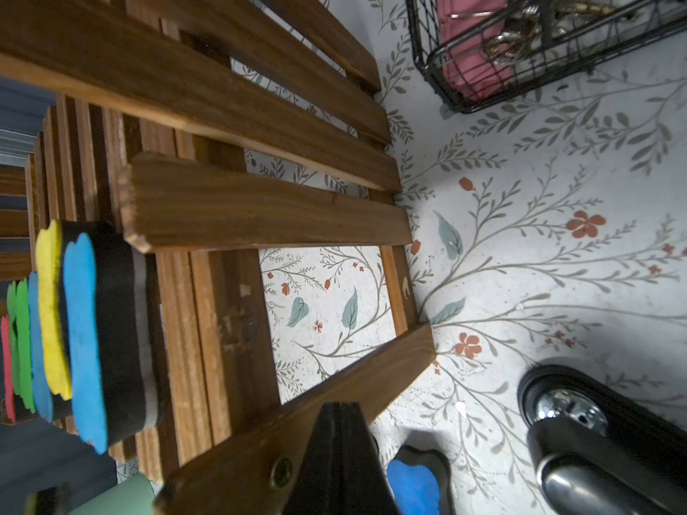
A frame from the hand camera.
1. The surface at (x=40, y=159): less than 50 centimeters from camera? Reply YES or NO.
YES
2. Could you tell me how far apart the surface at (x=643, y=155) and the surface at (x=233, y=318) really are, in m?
It's about 0.199 meters.
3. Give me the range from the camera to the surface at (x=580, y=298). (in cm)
It's roughly 15.6 centimeters from the lens.
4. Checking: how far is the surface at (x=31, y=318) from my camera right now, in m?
Around 0.158 meters.
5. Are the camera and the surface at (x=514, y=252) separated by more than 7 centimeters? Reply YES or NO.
YES
